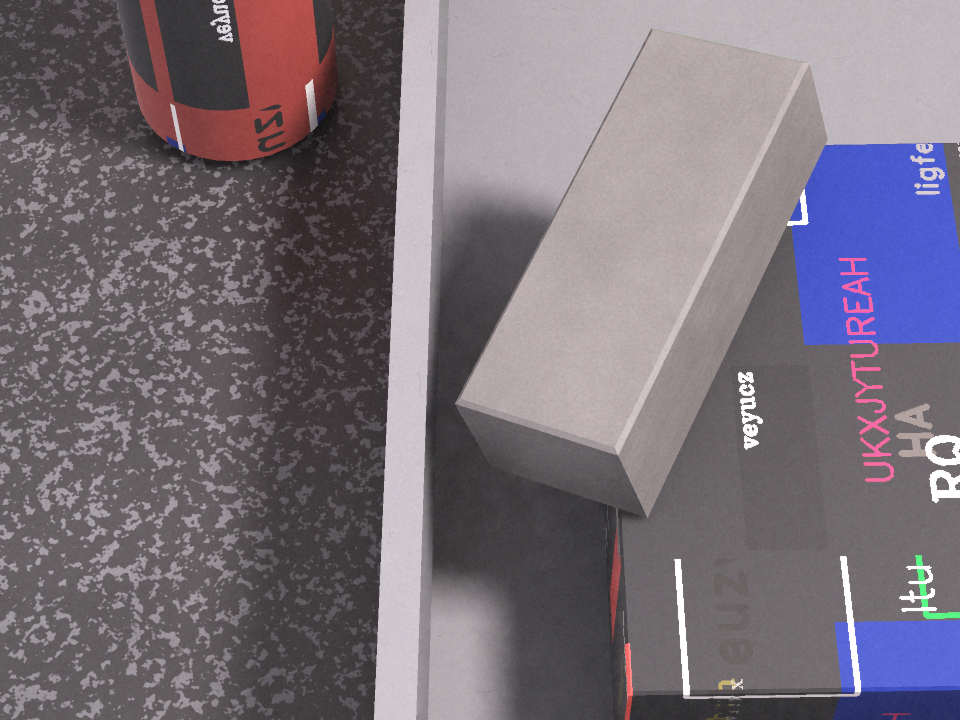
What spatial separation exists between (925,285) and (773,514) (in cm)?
8.4

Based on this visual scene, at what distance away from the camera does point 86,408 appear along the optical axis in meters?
0.656

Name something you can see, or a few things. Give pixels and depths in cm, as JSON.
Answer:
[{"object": "block", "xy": [646, 270], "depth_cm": 55.8}]

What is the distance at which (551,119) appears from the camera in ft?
2.321

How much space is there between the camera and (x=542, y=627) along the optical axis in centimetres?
61.4

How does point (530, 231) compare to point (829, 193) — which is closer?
point (829, 193)

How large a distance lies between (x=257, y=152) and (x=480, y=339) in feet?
0.316

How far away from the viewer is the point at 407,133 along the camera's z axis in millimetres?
614

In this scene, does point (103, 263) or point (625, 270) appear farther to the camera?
point (103, 263)

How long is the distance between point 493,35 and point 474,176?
5.8 cm

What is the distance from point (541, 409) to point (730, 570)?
64 mm

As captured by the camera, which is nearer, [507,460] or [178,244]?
[507,460]

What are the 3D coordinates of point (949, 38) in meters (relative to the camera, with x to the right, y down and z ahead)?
(0.154, -0.105, 0.724)

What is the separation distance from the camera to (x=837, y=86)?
71.4cm

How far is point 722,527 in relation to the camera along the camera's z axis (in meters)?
0.564

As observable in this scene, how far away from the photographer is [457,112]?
27.92 inches

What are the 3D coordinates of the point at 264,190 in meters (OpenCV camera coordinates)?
(-0.068, -0.053, 0.697)

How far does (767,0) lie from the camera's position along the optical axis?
0.733 metres
